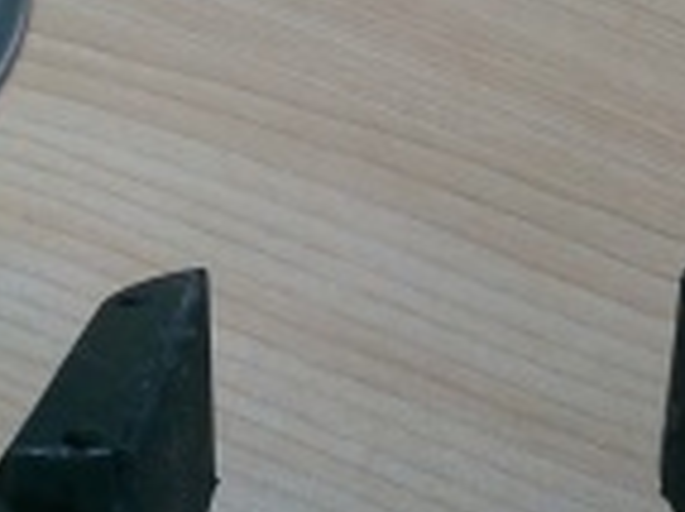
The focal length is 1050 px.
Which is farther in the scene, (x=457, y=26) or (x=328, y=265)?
(x=457, y=26)

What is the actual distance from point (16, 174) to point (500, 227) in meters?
0.092

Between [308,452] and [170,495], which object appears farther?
[308,452]

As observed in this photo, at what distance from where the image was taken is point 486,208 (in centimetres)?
19.8

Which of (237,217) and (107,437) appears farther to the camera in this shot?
(237,217)

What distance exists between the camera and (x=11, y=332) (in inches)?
7.01

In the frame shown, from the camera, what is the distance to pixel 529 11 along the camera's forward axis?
0.757 feet

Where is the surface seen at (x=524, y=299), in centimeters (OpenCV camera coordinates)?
(3.3, 0.8, 18.6)

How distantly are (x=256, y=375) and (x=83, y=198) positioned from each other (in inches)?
1.97

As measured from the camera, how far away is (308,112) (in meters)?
0.211

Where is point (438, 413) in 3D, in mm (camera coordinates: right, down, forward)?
(16, 26, 172)

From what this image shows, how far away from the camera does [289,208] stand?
0.644 ft

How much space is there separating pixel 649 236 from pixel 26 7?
13.8 cm

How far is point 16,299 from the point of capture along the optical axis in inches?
7.18

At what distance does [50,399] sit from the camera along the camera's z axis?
0.258 feet

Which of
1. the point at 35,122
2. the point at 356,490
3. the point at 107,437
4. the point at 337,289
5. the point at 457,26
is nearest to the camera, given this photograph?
the point at 107,437

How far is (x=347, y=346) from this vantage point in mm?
179

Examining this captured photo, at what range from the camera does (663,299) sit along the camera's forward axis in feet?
0.616

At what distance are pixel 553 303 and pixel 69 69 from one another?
0.357ft

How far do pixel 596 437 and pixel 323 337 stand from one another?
1.92 inches

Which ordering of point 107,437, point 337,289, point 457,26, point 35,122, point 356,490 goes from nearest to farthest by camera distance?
1. point 107,437
2. point 356,490
3. point 337,289
4. point 35,122
5. point 457,26

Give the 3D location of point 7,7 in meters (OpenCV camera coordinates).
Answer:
(-0.070, -0.052, 0.221)

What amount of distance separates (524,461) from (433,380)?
0.80 inches
